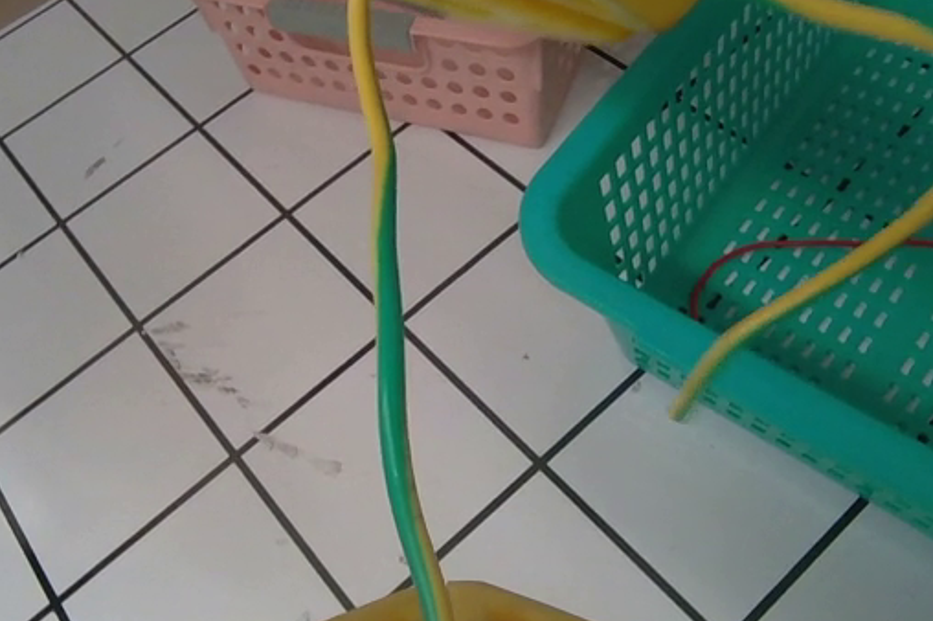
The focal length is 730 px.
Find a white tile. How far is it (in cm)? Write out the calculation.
Location: (120, 372)
Edge pixels: (22, 519), (184, 395)
Apparent size = sqrt((184 - 22)^2 + (519 - 395)^2) = 204 px
Actual size: about 9.4 cm
Depth = focal length * actual size / apparent size = 730 * 9.4 / 204 = 33.6 cm
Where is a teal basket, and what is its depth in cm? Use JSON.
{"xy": [764, 388], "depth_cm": 20.7}
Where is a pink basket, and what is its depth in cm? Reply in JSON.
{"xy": [397, 59], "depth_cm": 36.3}
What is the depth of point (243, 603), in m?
0.308
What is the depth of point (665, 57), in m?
0.269
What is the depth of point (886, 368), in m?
0.307
